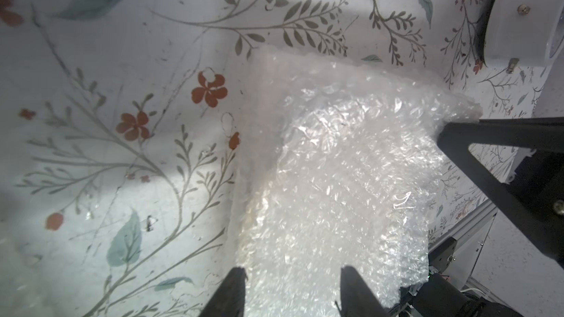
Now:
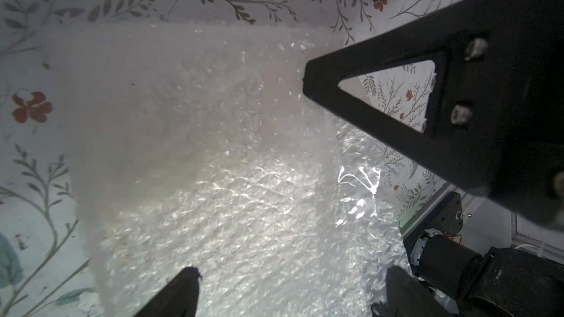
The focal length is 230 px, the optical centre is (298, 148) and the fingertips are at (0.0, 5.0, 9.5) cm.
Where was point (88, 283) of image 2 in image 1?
[189, 272]
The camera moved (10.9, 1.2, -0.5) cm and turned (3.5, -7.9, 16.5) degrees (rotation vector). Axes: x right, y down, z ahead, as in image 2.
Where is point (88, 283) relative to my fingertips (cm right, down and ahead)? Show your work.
Match in image 1: (189, 272)
Lens distortion: small
Without the rotation = (189, 272) rotated by (-3.5, 7.9, -16.5) degrees = (262, 306)
Parallax in x = 262 - 88 = 174 px
Pixels from centre = 262 - 298 = -36 px
Depth = (focal length * move right - pixels from centre * move ahead) / parallax = (230 * 10.9 - (-36) * (-0.5)) / 174 = (2507 - 18) / 174 = 2489 / 174 = 14.3 cm
Right of the camera ≈ -13.1 cm
Down from the camera ≈ 7.9 cm
From the fingertips = (right, down, depth) - fingertips = (-13.1, 7.9, 14.3) - (0.0, 5.0, 9.5) = (-13.1, 2.9, 4.8) cm
Is that point where the fingertips would close? no
